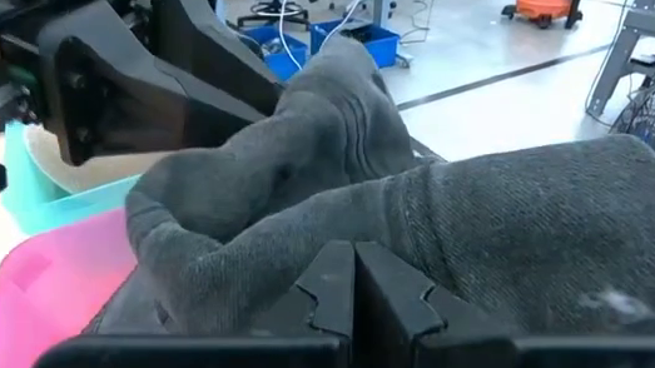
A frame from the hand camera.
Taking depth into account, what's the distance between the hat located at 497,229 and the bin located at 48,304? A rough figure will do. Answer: approx. 7 in
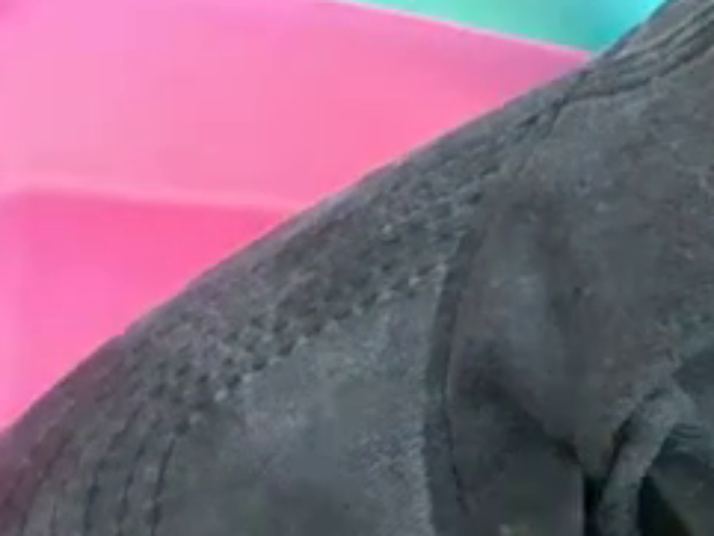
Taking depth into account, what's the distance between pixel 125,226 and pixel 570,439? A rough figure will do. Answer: approx. 5 in
